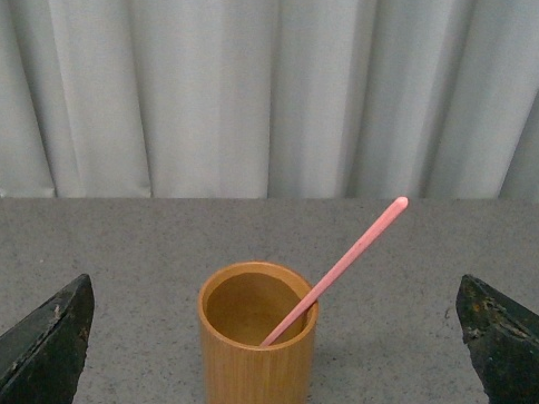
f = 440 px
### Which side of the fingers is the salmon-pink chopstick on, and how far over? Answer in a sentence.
In the left-right direction, the salmon-pink chopstick is displaced from the claw by 7 centimetres to the right.

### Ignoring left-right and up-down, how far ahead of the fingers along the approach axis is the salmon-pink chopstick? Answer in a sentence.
The forward offset of the salmon-pink chopstick from the gripper's fingertips along the gripper's pointing direction is 10 centimetres.

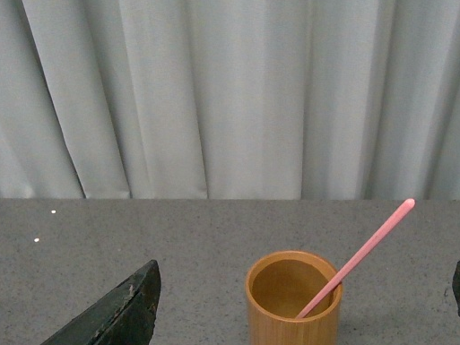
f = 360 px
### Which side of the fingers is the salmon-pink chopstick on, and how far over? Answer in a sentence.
In the left-right direction, the salmon-pink chopstick is displaced from the claw by 7 centimetres to the right.

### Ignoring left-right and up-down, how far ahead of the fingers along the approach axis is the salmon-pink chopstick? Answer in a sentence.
The forward offset of the salmon-pink chopstick from the gripper's fingertips along the gripper's pointing direction is 10 centimetres.

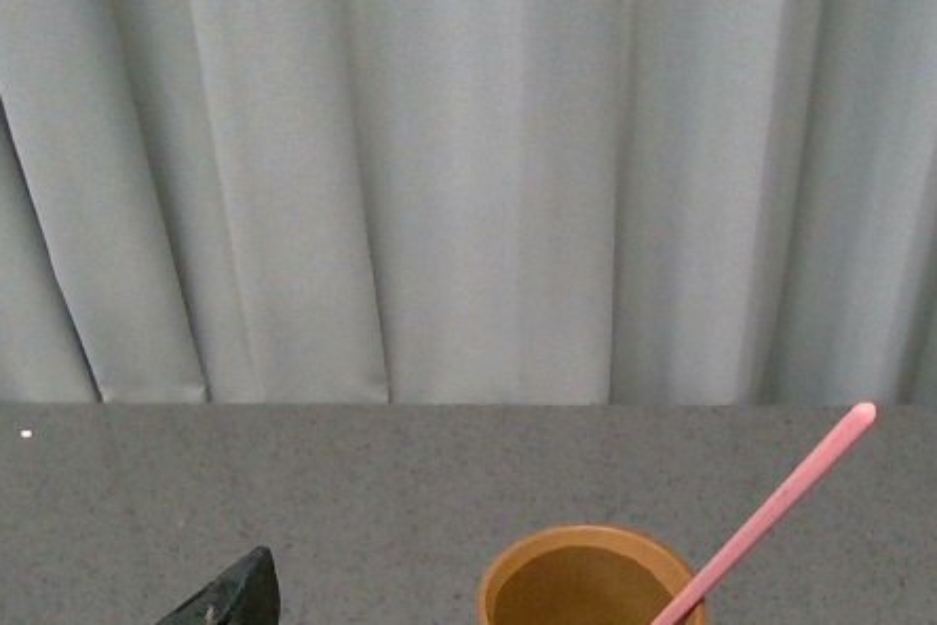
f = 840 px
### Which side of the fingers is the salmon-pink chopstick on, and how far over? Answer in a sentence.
In the left-right direction, the salmon-pink chopstick is displaced from the claw by 7 centimetres to the right.

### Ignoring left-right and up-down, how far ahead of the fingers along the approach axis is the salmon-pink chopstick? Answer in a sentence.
The forward offset of the salmon-pink chopstick from the gripper's fingertips along the gripper's pointing direction is 10 centimetres.

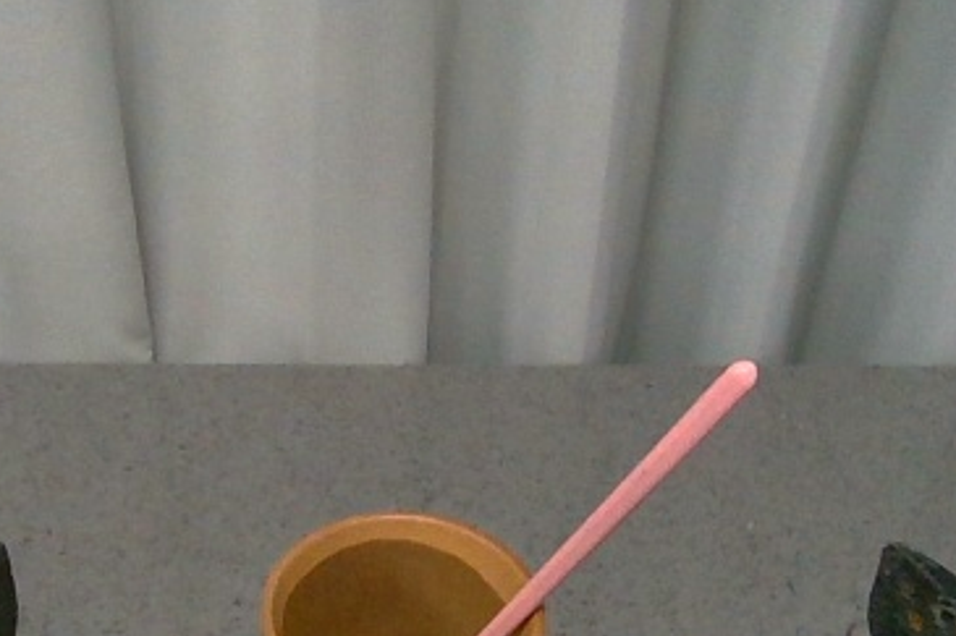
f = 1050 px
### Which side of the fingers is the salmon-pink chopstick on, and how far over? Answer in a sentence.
In the left-right direction, the salmon-pink chopstick is displaced from the claw by 7 centimetres to the right.

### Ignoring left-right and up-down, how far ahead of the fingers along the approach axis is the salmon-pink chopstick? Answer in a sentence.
The forward offset of the salmon-pink chopstick from the gripper's fingertips along the gripper's pointing direction is 9 centimetres.

